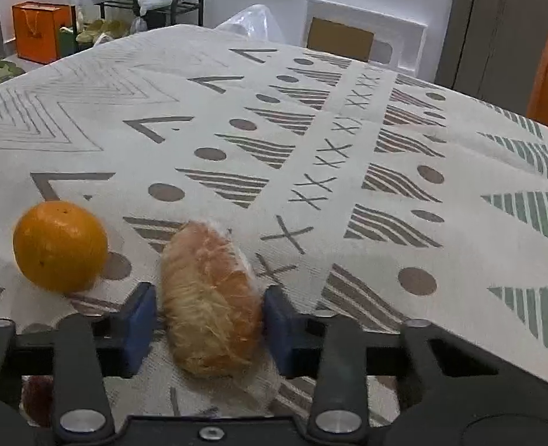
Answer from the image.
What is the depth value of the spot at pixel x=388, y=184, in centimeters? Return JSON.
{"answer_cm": 24.1}
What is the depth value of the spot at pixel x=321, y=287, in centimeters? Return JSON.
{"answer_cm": 17.9}
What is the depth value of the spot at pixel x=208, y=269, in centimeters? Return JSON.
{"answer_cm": 13.7}
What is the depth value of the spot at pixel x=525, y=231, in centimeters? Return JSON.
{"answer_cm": 22.3}
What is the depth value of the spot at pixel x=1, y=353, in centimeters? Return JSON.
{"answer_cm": 7.0}
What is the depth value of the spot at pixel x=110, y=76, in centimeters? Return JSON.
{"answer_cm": 32.5}
